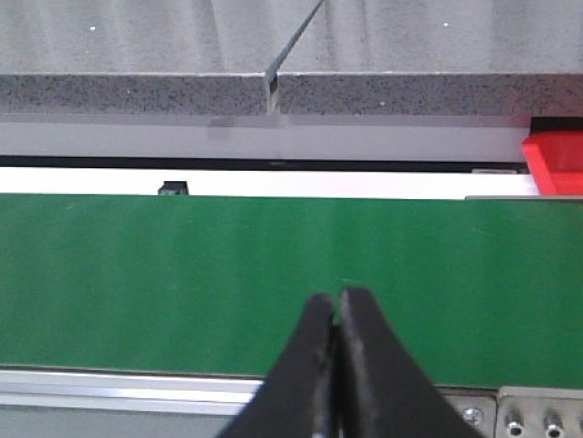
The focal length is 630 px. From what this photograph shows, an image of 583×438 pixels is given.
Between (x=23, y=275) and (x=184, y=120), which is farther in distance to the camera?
(x=184, y=120)

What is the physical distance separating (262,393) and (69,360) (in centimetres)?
22.9

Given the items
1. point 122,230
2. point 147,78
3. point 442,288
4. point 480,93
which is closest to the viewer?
point 442,288

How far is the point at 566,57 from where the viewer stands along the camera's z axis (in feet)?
1.698

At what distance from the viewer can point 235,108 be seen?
21.68 inches

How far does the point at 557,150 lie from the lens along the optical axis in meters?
0.524

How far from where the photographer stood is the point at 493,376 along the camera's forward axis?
25.8 cm

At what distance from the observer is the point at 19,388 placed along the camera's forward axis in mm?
288

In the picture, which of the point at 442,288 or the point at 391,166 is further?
the point at 391,166

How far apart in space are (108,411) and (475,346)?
0.161 metres

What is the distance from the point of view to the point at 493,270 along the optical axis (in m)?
0.318

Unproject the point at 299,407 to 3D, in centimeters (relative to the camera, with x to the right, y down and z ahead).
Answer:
(0.1, 2.2, 7.8)

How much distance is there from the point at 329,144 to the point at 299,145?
0.091 feet

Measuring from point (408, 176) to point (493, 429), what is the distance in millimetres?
322

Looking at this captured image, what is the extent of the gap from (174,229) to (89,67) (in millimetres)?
269

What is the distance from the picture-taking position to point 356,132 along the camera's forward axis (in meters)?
0.561

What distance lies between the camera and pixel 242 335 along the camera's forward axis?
0.291m

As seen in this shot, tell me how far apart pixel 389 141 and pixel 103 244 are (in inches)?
11.36

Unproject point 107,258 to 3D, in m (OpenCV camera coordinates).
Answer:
(-0.099, 0.021, 0.352)

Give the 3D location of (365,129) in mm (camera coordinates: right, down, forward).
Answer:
(66, -80, 557)

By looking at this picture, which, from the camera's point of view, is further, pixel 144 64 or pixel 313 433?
pixel 144 64

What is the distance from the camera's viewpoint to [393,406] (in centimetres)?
7.7

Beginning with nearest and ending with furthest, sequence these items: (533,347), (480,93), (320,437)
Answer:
1. (320,437)
2. (533,347)
3. (480,93)
